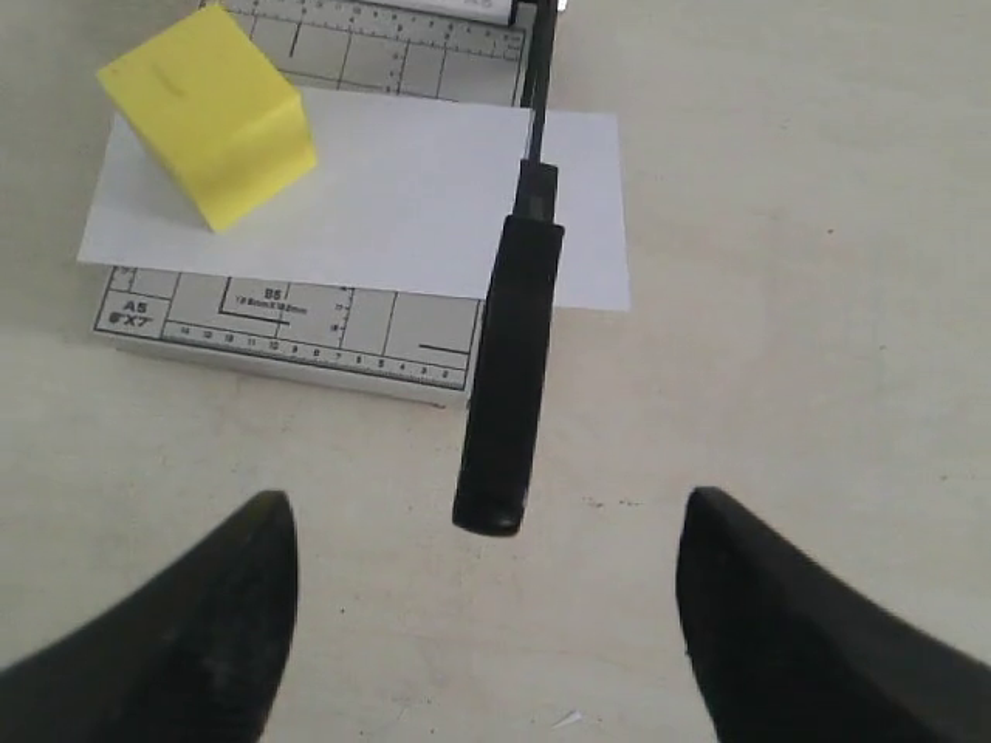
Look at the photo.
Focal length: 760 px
Q1. Which direction, left or right as seen by the camera, moves the thick handle horizontally farther from the cube at (x=197, y=92)?
A1. right

Q2. Would the thick handle need a longer hook than the cube at (x=197, y=92) to pull it in to the camera?
A2. no

Q3. For a time-of-flight sensor at the lens, would the cube at (x=197, y=92) or the thick handle return its echo earlier? Answer the cube at (x=197, y=92) or the thick handle.
A3. the thick handle

Q4. Suppose the camera were aimed squarely at the cube at (x=197, y=92). Which way, left or right, should it pan to center the thick handle?
A4. right

Q5. If rows were numbered upward starting from the bottom edge, which of the thick handle or the cube at (x=197, y=92) would be in a higher-numbered row?
A5. the cube

